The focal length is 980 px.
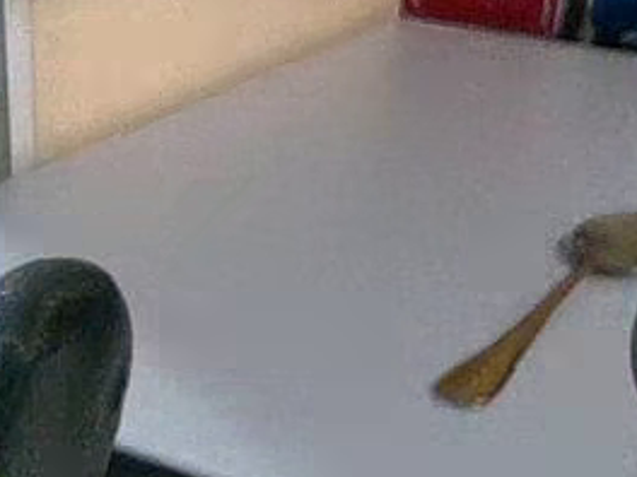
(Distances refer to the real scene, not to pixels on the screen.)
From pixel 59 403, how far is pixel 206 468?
0.20 m

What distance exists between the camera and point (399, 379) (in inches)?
12.29

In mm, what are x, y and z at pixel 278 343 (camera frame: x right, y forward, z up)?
(-13, 328, -36)

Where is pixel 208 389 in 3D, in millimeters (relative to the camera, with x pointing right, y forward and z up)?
(-34, 303, -47)

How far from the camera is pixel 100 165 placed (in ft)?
1.54

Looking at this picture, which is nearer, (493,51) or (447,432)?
(447,432)

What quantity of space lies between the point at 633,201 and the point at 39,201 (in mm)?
283

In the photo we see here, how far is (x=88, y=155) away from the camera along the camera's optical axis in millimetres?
484

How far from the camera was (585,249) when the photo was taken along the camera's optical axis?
0.42m

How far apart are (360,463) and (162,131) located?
296mm

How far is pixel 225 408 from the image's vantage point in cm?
29.4

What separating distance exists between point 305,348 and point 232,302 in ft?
0.13

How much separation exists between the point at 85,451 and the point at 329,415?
0.681ft

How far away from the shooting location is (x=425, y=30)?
35.23 inches

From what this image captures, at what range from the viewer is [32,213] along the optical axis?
41.7 cm

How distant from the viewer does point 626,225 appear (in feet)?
1.46

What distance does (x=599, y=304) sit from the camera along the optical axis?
37.0 cm

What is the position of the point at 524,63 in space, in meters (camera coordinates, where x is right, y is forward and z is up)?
(0.170, 0.803, 0.144)

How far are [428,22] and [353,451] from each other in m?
0.71
